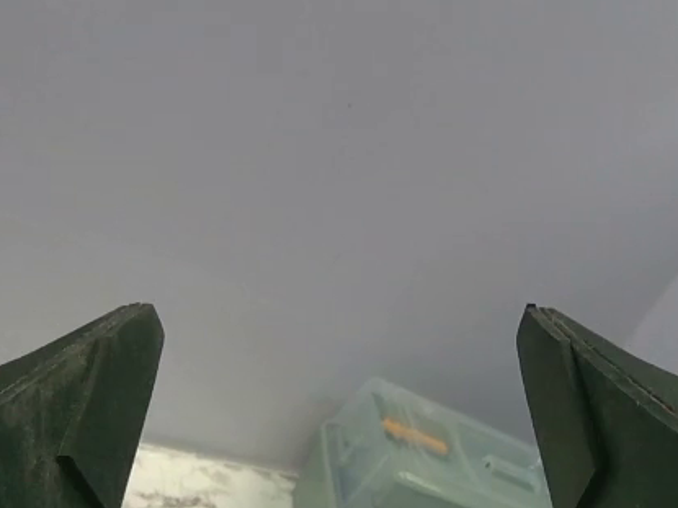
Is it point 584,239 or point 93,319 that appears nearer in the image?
point 93,319

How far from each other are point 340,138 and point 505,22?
0.697 ft

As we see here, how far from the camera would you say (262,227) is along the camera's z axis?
28.04 inches

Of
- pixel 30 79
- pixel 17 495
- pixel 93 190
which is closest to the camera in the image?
pixel 17 495

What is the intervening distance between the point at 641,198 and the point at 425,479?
469 millimetres

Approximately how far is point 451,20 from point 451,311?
1.261 ft

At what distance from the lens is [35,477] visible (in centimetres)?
9.8

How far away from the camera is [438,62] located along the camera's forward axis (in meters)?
0.666

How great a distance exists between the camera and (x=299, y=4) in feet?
1.954

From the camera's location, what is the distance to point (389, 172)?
720mm

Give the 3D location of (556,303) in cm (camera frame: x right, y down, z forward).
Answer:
(31.3, 7.1, 91.1)

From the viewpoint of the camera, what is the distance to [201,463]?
84.1 centimetres

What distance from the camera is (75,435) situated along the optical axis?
4.36 inches

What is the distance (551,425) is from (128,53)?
1.796 feet

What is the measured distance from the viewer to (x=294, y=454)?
2.986 feet

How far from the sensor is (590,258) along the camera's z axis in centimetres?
88.1

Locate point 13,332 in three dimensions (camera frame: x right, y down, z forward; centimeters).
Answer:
(-34.4, 8.3, 69.0)

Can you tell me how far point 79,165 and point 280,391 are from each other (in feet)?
1.273

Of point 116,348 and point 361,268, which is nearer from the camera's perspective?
point 116,348

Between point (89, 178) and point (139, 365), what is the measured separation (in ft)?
1.749

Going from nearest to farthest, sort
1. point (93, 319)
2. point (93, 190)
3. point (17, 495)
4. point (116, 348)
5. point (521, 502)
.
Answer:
point (17, 495) → point (116, 348) → point (93, 190) → point (93, 319) → point (521, 502)

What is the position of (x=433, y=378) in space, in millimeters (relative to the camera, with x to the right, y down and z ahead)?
(137, 178, 921)

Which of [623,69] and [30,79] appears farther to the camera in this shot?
[623,69]
